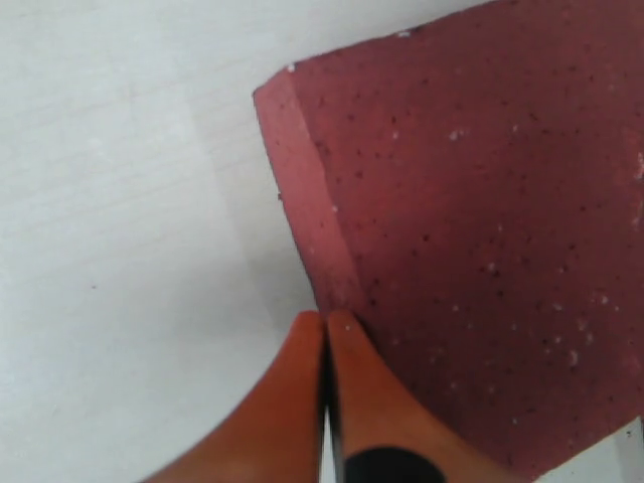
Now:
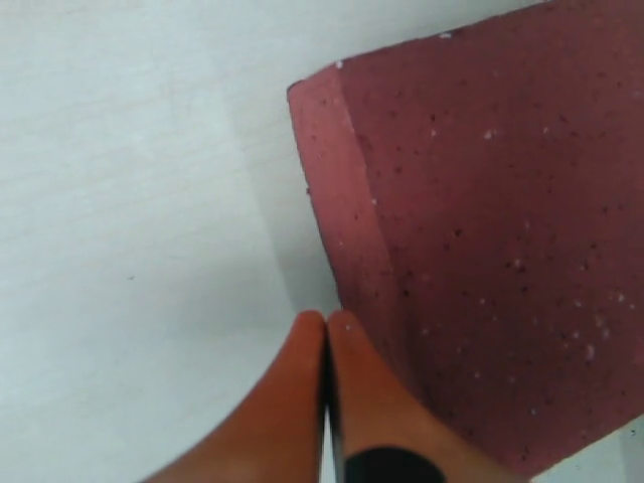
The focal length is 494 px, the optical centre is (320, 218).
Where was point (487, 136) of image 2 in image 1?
[453, 137]
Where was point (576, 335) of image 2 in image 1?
[558, 340]
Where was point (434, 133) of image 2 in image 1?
[395, 135]
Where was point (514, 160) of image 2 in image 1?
[484, 160]
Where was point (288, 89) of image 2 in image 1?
[253, 91]
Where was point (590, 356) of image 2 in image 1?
[574, 362]
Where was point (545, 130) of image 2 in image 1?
[516, 127]
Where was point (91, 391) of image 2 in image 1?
[60, 409]
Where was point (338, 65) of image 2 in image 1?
[290, 69]
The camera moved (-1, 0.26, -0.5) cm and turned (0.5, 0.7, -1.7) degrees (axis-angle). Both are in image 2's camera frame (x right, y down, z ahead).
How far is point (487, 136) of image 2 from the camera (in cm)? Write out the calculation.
In image 1: (453, 137)
Lens distortion: small
Corrected for the turn = (453, 137) rotated by (-0.5, -0.7, 1.7) degrees = (449, 146)
Disparity in x = 449 − 487 = -38 px
Pixels from centre = 449 − 320 = 129 px
Depth = (focal length × move right − pixels from centre × move ahead) ÷ disparity = (494 × (-1) − 129 × (-0.5)) ÷ (-38) = (-494 − (-64.5)) ÷ (-38) = -429.5 ÷ (-38) = 11.3 cm
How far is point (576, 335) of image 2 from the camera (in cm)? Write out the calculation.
In image 1: (558, 340)
Lens distortion: small
Corrected for the turn = (558, 340) rotated by (-0.5, -0.7, 1.7) degrees = (547, 351)
Disparity in x = 547 − 576 = -29 px
Pixels from centre = 547 − 320 = 227 px
Depth = (focal length × move right − pixels from centre × move ahead) ÷ disparity = (494 × (-1) − 227 × (-0.5)) ÷ (-29) = (-494 − (-113.5)) ÷ (-29) = -380.5 ÷ (-29) = 13.1 cm
